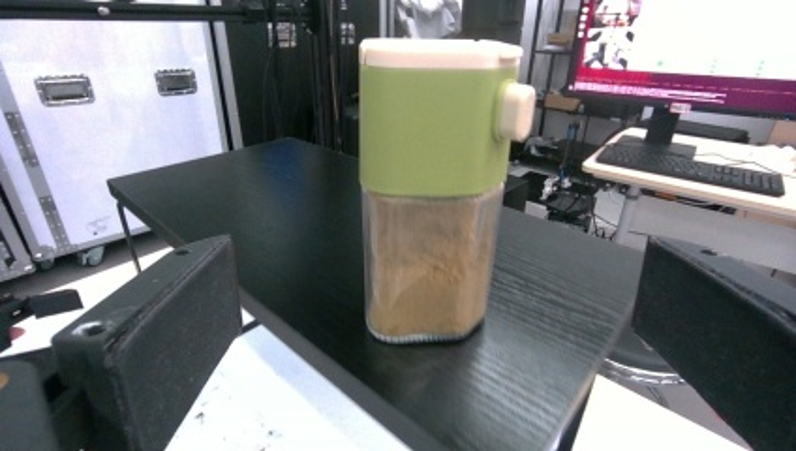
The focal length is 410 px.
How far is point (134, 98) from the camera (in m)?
1.667
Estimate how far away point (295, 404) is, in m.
0.409
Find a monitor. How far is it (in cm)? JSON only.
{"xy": [678, 57], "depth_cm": 113.9}
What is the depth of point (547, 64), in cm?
299.4
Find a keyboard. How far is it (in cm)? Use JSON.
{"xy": [750, 181], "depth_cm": 103.1}
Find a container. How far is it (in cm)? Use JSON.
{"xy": [445, 104], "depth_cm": 13.8}
